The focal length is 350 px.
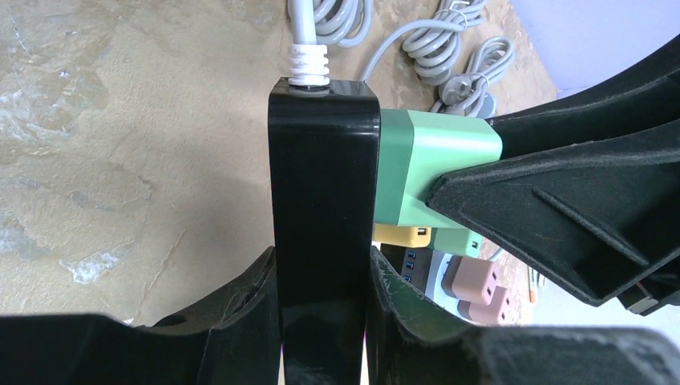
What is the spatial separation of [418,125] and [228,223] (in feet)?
0.474

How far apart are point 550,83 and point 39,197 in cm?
85.8

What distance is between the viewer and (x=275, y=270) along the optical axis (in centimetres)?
11.2

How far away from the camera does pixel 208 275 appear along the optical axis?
0.681 ft

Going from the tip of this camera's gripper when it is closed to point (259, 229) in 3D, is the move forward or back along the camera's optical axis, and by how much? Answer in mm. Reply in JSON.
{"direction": "forward", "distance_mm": 83}

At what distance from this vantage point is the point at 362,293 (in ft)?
0.391

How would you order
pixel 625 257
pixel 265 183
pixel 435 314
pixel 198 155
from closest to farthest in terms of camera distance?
pixel 435 314, pixel 625 257, pixel 198 155, pixel 265 183

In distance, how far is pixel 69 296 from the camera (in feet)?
0.522

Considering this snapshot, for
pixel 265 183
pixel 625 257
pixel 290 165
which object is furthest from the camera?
pixel 265 183

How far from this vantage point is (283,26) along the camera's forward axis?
237 millimetres

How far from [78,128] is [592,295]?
0.228m

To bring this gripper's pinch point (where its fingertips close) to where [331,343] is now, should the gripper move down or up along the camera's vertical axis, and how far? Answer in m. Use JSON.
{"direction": "down", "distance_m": 0.030}

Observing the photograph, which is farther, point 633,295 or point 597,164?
point 633,295

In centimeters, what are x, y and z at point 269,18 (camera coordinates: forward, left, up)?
(22.9, 5.1, 11.8)

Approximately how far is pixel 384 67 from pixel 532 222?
237 millimetres

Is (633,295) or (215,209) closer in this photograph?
(633,295)

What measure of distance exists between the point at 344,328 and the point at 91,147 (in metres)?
0.145

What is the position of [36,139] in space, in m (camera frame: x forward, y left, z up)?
(0.148, 0.134, 0.024)

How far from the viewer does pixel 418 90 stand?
0.365 metres

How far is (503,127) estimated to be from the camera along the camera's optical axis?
5.23 inches

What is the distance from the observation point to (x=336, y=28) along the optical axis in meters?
0.256

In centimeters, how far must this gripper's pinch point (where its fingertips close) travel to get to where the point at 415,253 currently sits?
18.9

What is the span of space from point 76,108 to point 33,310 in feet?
0.301

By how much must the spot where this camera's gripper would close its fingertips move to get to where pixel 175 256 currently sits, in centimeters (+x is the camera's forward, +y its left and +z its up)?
(4.5, 8.8, -0.9)

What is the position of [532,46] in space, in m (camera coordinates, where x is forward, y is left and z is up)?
(0.633, -0.346, 0.277)

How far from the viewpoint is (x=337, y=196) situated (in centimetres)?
10.3

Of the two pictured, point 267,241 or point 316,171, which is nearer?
point 316,171
